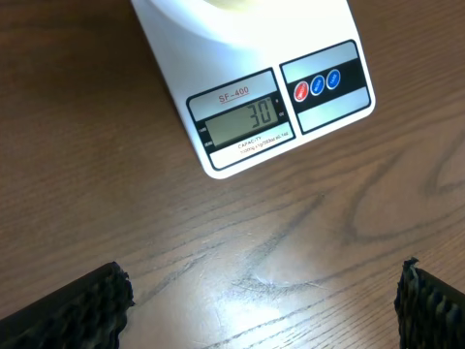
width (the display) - 1.9 cm
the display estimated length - 5.1 cm
